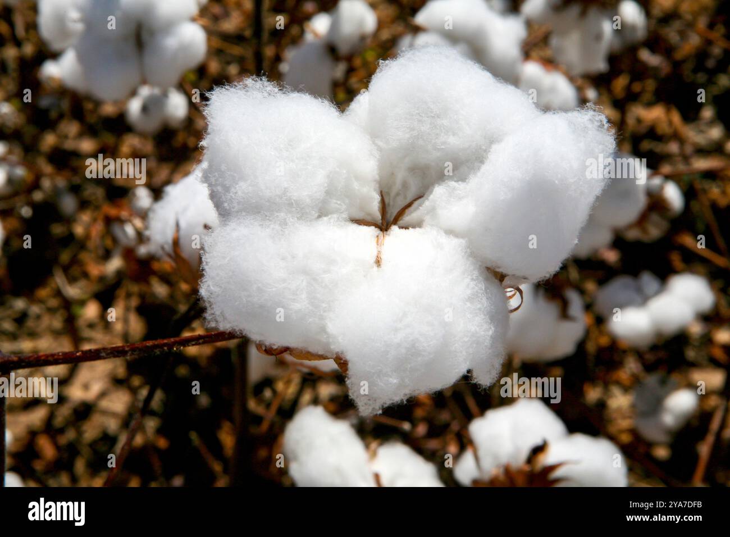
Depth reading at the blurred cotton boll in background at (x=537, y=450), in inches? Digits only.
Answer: 14.3
